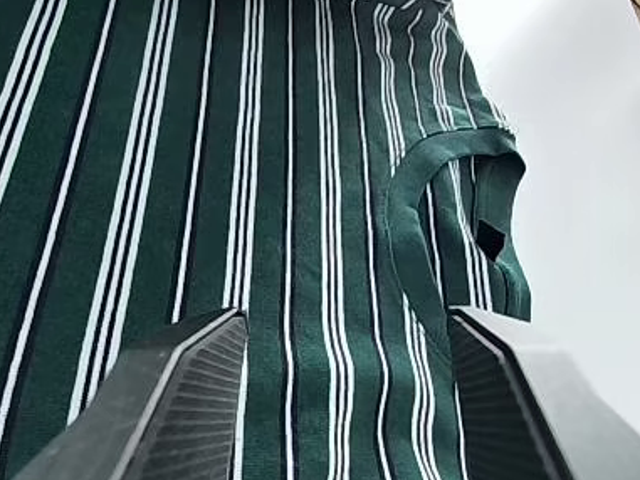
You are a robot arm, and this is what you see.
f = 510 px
[request] Are the camera and pixel [110, 237] separated by more than 10 in? (yes/no)
[reply] No
[request] Are the camera and pixel [294, 220] separated by more than 5 in? (yes/no)
[reply] Yes
[request] Are the camera and pixel [580, 381] separated by more than 2 in? (yes/no)
[reply] Yes
[request] Are the camera and pixel [160, 161] separated by more than 14 in? (yes/no)
[reply] No
[request] Are the camera and pixel [466, 386] separated by more than 1 in? (yes/no)
[reply] Yes
